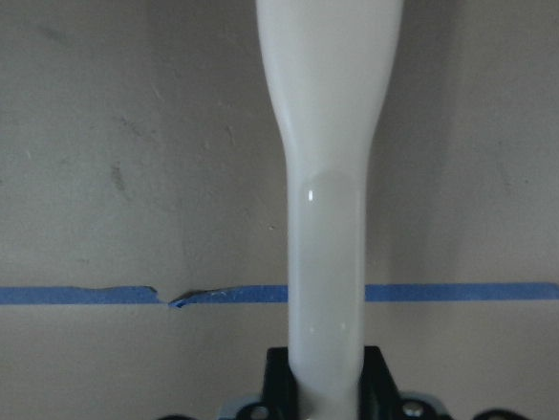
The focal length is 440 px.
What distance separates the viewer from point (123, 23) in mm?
162

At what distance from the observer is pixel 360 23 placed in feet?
0.39

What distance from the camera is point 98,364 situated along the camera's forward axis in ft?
0.75

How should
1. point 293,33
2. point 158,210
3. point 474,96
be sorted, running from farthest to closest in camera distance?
point 158,210 → point 474,96 → point 293,33

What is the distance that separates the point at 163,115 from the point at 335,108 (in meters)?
0.08

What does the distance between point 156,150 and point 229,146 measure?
0.098 feet

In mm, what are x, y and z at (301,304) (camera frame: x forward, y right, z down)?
(130, 6, 28)

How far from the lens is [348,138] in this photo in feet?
0.40

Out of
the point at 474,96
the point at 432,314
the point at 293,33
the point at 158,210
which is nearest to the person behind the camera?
the point at 293,33

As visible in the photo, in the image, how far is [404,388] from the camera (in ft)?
0.77

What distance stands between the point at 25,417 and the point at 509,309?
0.26m

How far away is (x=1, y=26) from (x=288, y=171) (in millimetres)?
121

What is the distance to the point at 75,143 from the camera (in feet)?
0.59

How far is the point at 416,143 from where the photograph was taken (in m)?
0.18

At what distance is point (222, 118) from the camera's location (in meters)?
0.18

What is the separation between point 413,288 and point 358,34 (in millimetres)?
129

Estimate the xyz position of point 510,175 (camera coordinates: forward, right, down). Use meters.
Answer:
(0.185, 0.097, -0.014)

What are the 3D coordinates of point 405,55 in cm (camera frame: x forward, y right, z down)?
(16.6, 4.7, -5.8)

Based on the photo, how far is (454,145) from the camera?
0.589 feet

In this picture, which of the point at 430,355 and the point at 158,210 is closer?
the point at 158,210

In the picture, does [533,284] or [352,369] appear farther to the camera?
[533,284]
